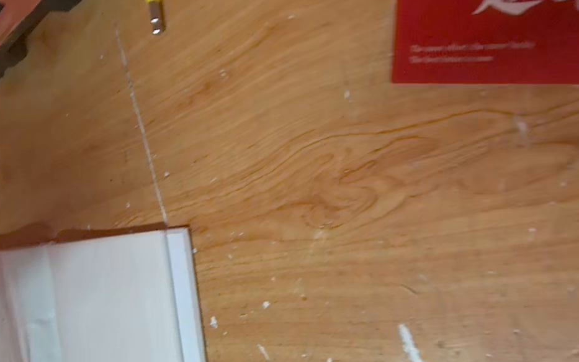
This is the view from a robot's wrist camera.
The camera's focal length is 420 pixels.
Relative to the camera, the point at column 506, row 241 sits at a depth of 153 millimeters.
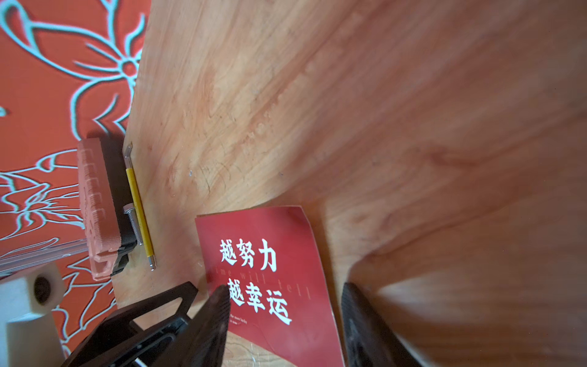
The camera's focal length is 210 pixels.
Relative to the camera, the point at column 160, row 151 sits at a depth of 254 millimeters.
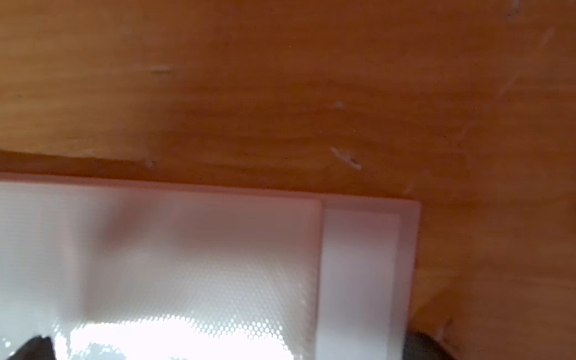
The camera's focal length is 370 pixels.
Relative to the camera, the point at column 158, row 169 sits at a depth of 95 millimeters.
